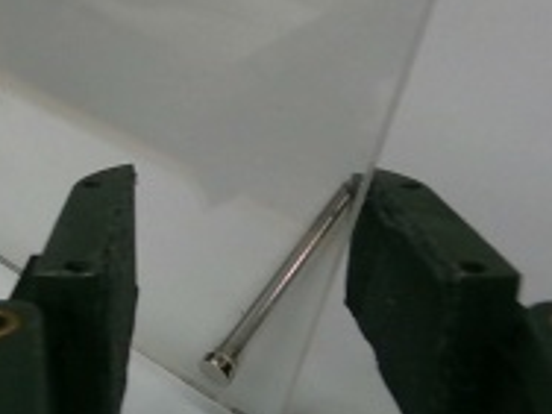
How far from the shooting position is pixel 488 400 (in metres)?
0.076

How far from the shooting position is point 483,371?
0.247ft

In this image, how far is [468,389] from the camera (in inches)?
2.97

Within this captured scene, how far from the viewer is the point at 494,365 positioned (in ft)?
0.246

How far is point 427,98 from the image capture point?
0.653 feet

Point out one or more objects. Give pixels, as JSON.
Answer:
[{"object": "pane", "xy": [215, 16]}]

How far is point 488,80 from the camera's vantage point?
0.205m

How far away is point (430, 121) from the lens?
194 millimetres

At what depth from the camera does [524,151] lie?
189 mm
